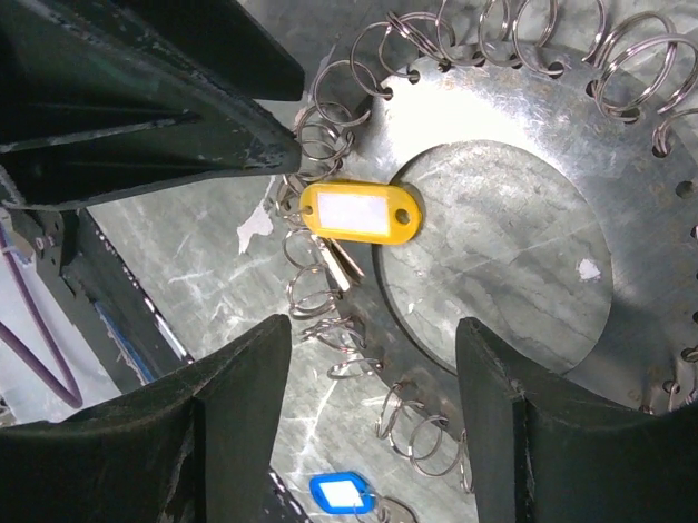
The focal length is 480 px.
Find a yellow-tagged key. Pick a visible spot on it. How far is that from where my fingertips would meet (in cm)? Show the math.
Where the fingertips would meet: pixel (372, 325), depth ~ 14.9 cm
Yellow-tagged key: pixel (364, 211), depth ~ 17.5 cm
Forward = object depth - fingertip depth = 17.5 - 14.9 = 2.6 cm
Right of the fingertips ~ -0.4 cm
Down from the fingertips ~ -3.8 cm
Distance = sqrt(forward**2 + right**2 + down**2) = sqrt(2.6**2 + (-0.4)**2 + (-3.8)**2) = 4.6 cm
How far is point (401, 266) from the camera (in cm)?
18.4
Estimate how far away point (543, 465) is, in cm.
6.3
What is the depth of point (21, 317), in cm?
49.5
